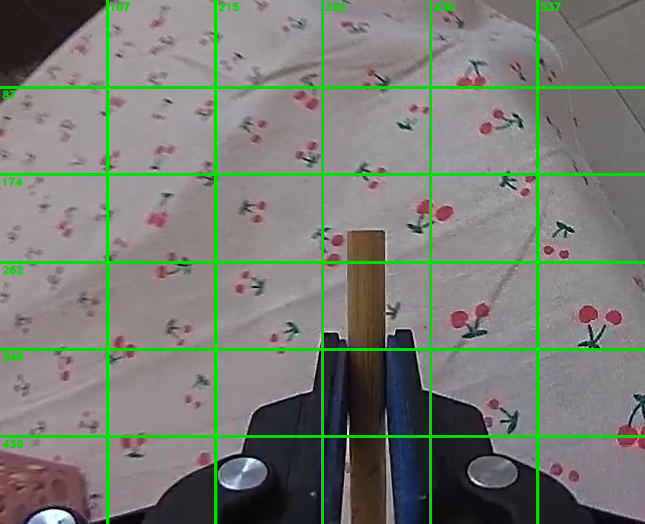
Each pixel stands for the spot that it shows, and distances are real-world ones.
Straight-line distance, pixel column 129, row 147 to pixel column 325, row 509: 27.4 centimeters.
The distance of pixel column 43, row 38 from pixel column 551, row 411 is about 91.4 centimeters.
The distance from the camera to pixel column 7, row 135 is 39.7 centimeters.
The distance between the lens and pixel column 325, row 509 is 7.9 centimeters.
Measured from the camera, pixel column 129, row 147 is 31.5 centimeters away.
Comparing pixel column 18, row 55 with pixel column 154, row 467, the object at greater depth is pixel column 18, row 55.
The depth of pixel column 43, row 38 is 84.0 centimeters.
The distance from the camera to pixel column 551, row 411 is 17.8 centimeters.
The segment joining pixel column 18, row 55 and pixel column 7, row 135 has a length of 55.5 centimeters.
